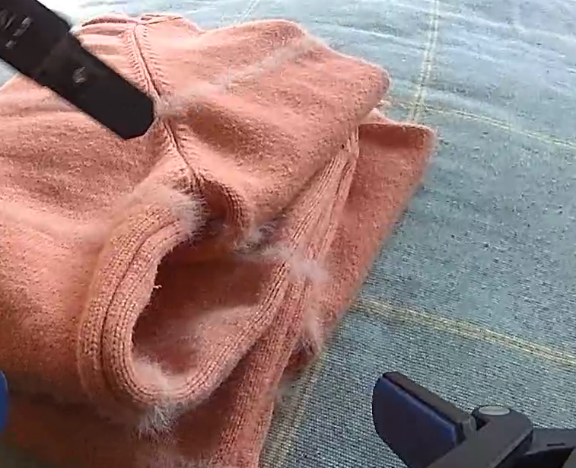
[request] How far off is the point at 423,329 from whoever took this picture? (in mm)
[reply] 252 mm
[request] Compute the depth difference, the point at 94,183 minus the point at 1,27. (in mm)
[reply] 119 mm
[request] please estimate depth for the point at 543,363
(in mm)
[reply] 238 mm
[request] How far off is the point at 394,158 from whoever took this picture? (in mm)
[reply] 302 mm
